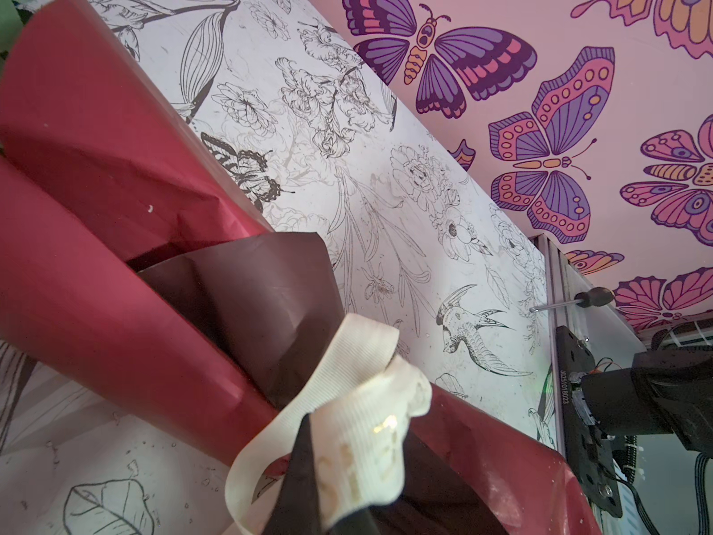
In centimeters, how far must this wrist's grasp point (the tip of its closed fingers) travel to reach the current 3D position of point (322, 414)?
1.8

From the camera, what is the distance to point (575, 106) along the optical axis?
0.493 m

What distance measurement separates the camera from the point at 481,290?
1.316ft

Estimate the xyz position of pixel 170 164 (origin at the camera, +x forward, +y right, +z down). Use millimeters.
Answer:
(112, -75, -39)

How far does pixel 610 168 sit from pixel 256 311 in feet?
2.025

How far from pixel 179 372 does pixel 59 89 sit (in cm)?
10.9

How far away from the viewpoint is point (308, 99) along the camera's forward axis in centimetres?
35.0

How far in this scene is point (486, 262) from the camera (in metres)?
0.441

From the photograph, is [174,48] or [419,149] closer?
[174,48]

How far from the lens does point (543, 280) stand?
1.738ft

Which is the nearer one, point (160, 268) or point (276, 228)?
point (160, 268)

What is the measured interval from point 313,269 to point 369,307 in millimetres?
124

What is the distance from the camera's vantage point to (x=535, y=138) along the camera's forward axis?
53.5 centimetres

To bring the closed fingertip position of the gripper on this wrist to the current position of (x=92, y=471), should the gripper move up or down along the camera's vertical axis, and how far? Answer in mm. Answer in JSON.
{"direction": "down", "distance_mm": 38}

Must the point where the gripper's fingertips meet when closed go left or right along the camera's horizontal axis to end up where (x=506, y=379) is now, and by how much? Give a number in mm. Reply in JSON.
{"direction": "right", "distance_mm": 171}

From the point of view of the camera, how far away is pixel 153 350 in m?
0.112

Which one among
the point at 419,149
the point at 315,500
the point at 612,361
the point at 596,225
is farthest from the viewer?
the point at 596,225

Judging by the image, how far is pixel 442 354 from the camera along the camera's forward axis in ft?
0.999

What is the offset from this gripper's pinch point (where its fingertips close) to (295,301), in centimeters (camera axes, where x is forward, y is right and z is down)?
(4.5, -1.7, -3.4)

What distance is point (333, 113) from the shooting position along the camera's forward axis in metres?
0.371

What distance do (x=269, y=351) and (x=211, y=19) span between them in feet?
1.168

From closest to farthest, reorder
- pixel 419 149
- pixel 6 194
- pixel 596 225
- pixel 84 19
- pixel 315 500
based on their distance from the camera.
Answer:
1. pixel 315 500
2. pixel 6 194
3. pixel 84 19
4. pixel 419 149
5. pixel 596 225

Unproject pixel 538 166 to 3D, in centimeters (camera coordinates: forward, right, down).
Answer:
(55.9, 30.8, -16.4)

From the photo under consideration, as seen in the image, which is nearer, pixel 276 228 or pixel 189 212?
pixel 189 212

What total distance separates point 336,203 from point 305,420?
0.780 ft

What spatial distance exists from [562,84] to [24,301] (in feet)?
2.068

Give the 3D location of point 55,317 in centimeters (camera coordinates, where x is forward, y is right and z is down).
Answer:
(9.7, -11.1, 1.7)
